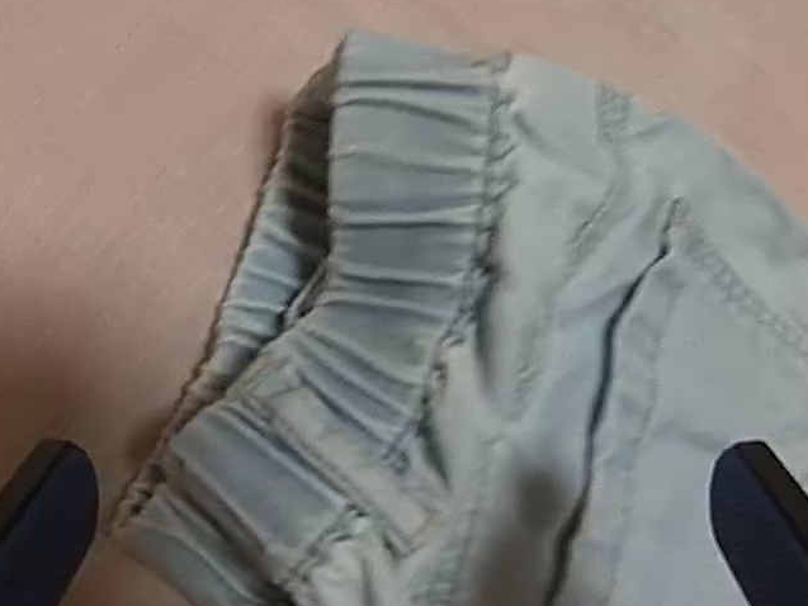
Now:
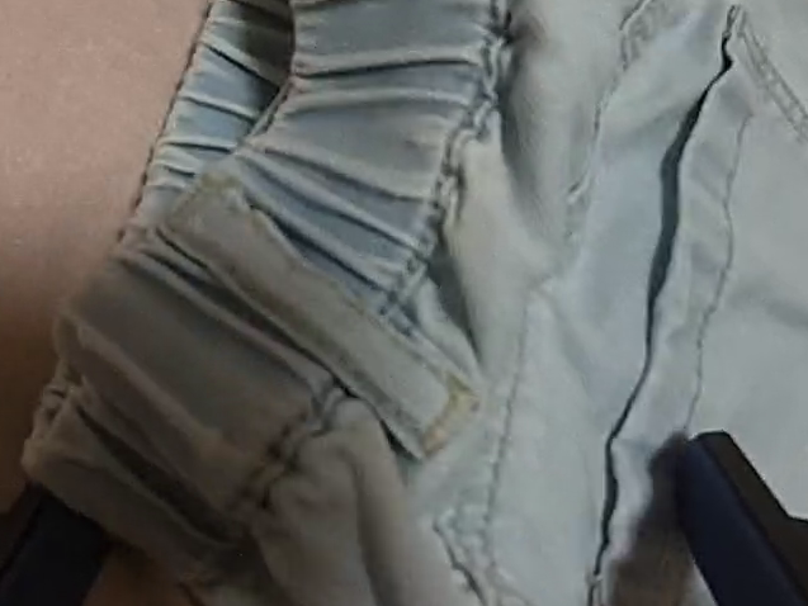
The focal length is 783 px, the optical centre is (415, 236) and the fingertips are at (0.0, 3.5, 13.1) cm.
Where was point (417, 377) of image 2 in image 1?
[404, 504]
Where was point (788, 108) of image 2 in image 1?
[718, 274]
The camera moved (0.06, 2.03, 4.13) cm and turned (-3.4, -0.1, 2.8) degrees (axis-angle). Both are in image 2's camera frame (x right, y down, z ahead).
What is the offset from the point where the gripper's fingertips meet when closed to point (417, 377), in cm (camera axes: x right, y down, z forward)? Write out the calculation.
Match in image 1: (404, 504)
Lens distortion: too large to triangulate
Depth by eye ≈ 7.8 cm
Right of the camera = (x − centre x) × depth / focal length = (417 − 415) × 7.8 / 783 = 0.0 cm
Down from the camera = (y − centre y) × depth / focal length = (377 − 236) × 7.8 / 783 = 1.4 cm
From the fingertips = (right, down, depth) − fingertips = (0.0, 1.4, 7.8) − (0.0, 3.5, 13.1) = (0.0, -2.1, -5.3) cm
Between the fingers? no
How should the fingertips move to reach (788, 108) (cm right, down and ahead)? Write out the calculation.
Match in image 1: (718, 274)
Lens distortion: too large to triangulate
Depth by eye ≈ 14.1 cm
Right of the camera ≈ 7.4 cm
Down from the camera ≈ -2.5 cm
From the fingertips = (right, down, depth) − fingertips = (7.4, -2.5, 14.1) − (0.0, 3.5, 13.1) = (7.4, -6.0, 1.0) cm
Between the fingers? no
